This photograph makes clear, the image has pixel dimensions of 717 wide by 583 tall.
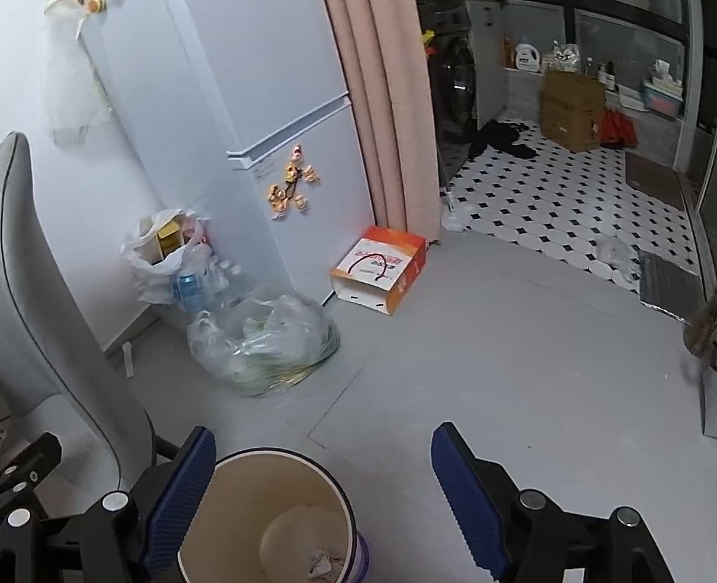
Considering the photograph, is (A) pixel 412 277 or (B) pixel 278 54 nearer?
(B) pixel 278 54

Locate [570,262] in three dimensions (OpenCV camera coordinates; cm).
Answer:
(78.1, -12.5, 117.4)

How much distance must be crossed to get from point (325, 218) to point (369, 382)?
48.6 centimetres

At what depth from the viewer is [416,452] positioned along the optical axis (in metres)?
0.803

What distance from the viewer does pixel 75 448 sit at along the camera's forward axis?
0.433 m

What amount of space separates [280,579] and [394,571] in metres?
0.263

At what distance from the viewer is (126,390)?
1.570 feet

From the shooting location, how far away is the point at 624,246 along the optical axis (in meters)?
1.192

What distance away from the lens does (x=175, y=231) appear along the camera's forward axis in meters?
1.032

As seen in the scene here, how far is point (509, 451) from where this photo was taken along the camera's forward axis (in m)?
0.763

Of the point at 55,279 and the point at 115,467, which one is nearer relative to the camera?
the point at 55,279

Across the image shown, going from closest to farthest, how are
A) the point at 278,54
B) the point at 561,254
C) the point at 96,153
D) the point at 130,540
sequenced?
the point at 130,540 < the point at 278,54 < the point at 96,153 < the point at 561,254

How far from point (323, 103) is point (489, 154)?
1275 millimetres

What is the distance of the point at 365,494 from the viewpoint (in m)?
0.745

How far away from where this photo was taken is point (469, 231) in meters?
1.373

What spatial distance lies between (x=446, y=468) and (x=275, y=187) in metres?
0.848

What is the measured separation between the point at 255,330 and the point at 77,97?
90.0cm

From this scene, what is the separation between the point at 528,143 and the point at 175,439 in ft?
7.608

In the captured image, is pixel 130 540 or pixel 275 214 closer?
pixel 130 540

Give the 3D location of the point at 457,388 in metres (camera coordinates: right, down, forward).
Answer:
(0.263, 0.249, 0.910)

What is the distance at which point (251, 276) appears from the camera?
1.090 meters

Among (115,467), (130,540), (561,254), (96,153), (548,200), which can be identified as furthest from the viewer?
(548,200)

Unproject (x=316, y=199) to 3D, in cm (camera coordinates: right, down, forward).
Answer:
(-11.5, -25.9, 99.8)
